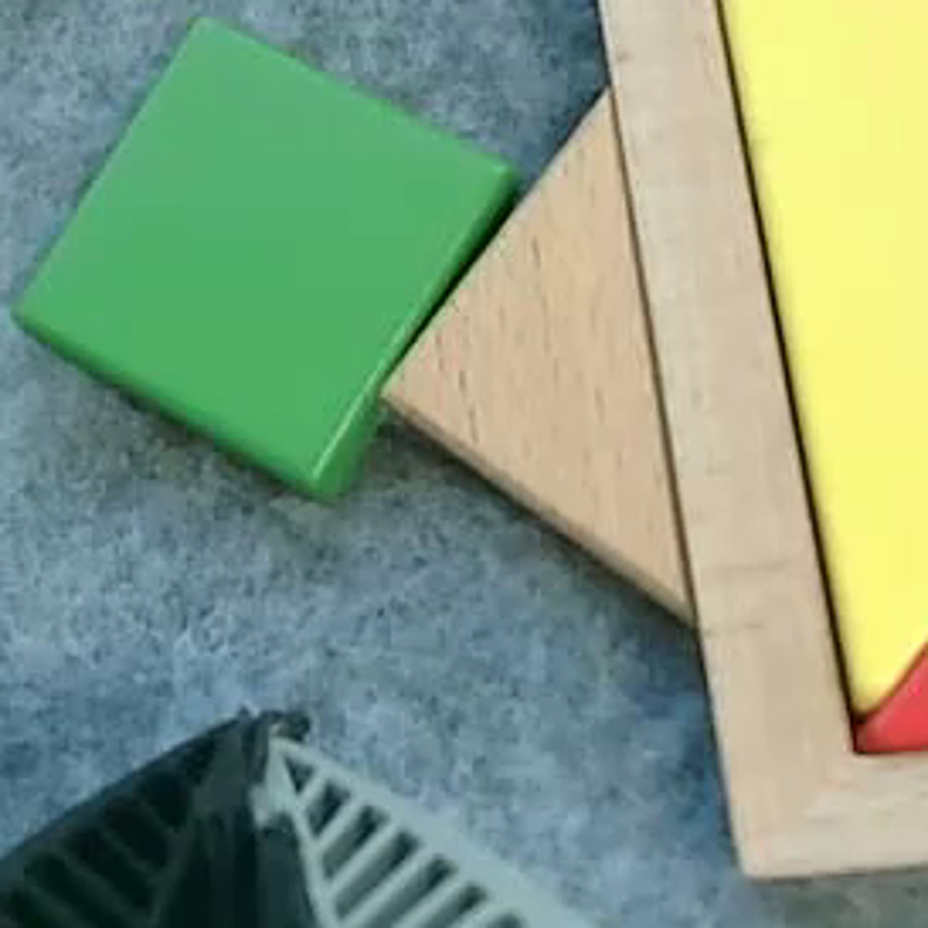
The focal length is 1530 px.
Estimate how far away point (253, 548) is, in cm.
15.2
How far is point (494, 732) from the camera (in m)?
0.14
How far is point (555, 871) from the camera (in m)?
0.14
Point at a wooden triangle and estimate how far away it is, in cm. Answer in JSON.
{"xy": [565, 385], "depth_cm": 13.7}
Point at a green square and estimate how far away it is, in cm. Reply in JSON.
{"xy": [270, 256], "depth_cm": 14.5}
